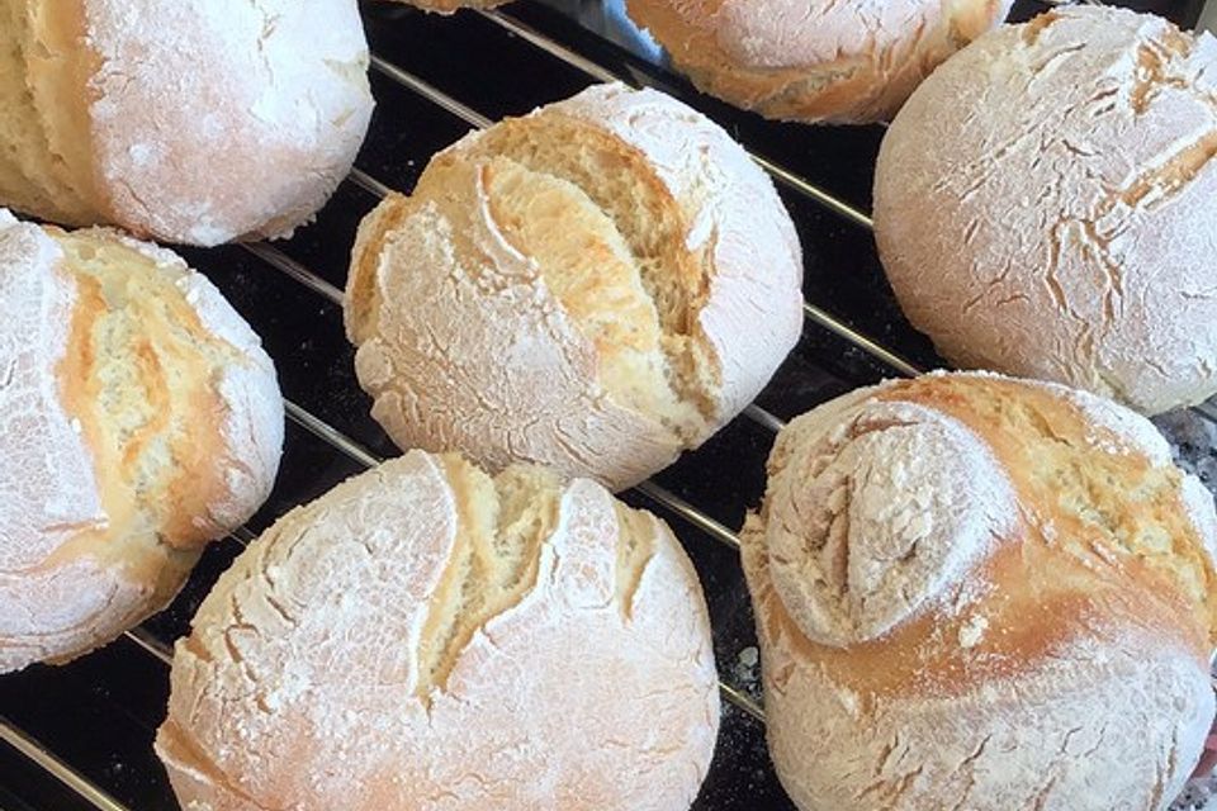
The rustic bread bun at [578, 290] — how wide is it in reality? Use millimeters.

approximately 97 millimetres

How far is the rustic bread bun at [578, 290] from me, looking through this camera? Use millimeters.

approximately 496 millimetres

